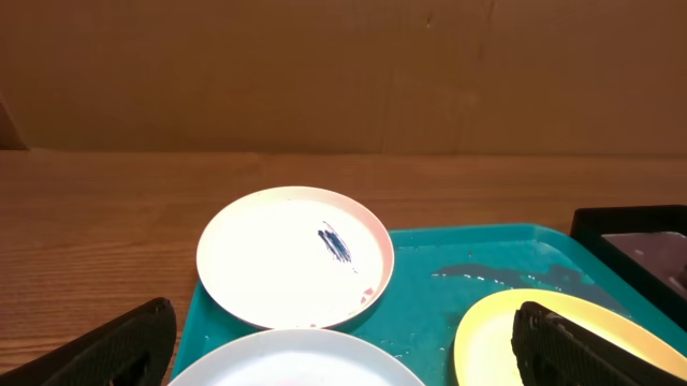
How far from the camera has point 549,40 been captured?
562 mm

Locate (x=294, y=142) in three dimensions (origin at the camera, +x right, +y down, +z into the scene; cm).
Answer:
(-8.9, -9.1, 61.2)

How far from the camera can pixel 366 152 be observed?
63.2cm

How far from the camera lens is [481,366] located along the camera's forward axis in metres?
0.264

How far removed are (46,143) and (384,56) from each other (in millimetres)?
590

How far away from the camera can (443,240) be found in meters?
0.402

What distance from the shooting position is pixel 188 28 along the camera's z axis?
51.1 centimetres

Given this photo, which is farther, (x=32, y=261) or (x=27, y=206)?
(x=27, y=206)

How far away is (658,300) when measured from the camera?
313 millimetres

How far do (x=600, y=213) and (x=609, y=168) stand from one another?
0.972 ft

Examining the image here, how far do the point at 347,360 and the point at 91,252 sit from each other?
28.8 cm

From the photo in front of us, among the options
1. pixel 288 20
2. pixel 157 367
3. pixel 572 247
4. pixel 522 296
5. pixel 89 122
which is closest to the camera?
pixel 157 367

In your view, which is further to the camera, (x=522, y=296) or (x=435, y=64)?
(x=435, y=64)

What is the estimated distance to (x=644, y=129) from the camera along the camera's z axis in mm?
672

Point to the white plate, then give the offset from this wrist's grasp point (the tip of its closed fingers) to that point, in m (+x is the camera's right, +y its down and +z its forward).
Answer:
(294, 255), offset (-0.050, 0.028, 0.257)

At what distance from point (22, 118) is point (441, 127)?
2.314 feet

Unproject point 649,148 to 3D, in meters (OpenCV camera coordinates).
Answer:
(0.615, -0.093, 0.697)

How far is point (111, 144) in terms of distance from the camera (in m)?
0.599
